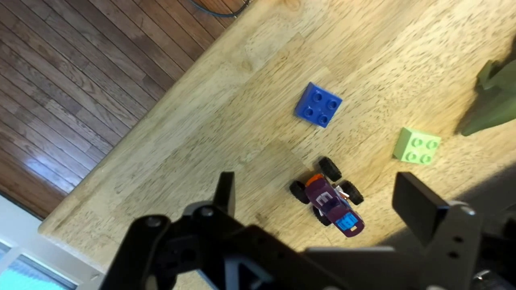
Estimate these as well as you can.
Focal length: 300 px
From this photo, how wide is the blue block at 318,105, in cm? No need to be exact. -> ~4 centimeters
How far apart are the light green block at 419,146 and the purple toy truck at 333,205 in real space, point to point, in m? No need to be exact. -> ~0.10 meters
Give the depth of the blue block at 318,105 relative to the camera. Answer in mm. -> ~280 millimeters
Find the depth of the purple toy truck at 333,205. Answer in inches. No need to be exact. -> ~12 inches
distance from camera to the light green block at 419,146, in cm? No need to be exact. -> ~30 centimeters
